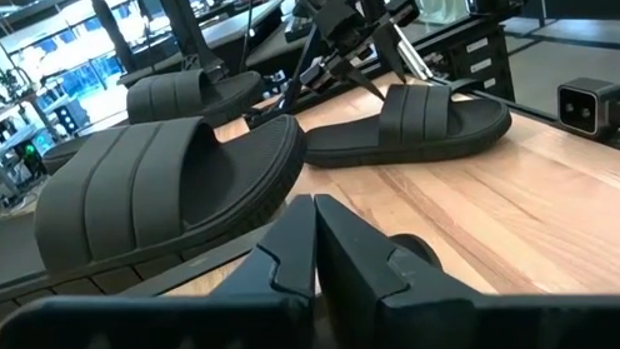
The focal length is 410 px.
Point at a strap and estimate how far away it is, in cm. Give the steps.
Pixel: (164, 96)
Edge pixels: (127, 102), (200, 91)
Apparent size = sqrt((200 - 127)^2 + (102 - 91)^2) = 74 px
True size ≈ 7.0 cm
Distance = focal length * true size / apparent size = 410 * 7.0 / 74 = 38.8 cm
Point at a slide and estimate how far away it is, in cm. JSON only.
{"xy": [161, 190], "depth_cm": 19.4}
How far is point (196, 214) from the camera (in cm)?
19.7
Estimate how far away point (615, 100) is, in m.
0.358
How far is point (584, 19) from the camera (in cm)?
272.0
